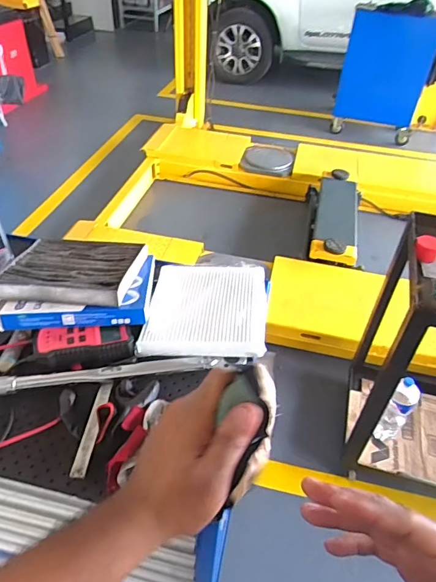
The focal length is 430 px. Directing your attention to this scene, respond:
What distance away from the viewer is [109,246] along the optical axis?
0.833 meters

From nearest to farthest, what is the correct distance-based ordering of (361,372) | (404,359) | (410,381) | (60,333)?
(60,333)
(404,359)
(410,381)
(361,372)

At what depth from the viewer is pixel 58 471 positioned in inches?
21.99

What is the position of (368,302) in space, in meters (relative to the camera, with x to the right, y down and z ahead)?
(0.671, 0.050, 1.895)

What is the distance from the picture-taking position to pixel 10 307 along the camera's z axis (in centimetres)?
68.4

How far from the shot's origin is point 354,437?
4.986 feet

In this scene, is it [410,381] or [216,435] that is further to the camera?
[410,381]

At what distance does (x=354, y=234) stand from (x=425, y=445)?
1.155 m

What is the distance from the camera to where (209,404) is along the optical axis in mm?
322

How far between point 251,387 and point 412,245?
1.097m

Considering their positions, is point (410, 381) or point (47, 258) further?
point (410, 381)

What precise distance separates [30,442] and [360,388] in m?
1.504

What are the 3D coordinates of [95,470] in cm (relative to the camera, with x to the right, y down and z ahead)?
(-16.0, 23.4, 55.5)

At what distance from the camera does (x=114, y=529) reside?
29.6cm

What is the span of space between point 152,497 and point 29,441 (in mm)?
356

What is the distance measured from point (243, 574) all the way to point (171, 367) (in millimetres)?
1000

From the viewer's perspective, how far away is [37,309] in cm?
68.2

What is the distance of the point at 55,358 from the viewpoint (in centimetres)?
64.7

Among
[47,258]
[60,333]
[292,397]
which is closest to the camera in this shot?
[60,333]

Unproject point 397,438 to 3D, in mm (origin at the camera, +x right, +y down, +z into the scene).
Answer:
(690, 565, 1635)

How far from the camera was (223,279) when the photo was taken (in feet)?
2.565

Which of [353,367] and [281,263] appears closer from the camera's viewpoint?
[353,367]

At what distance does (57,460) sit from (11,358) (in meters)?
0.193
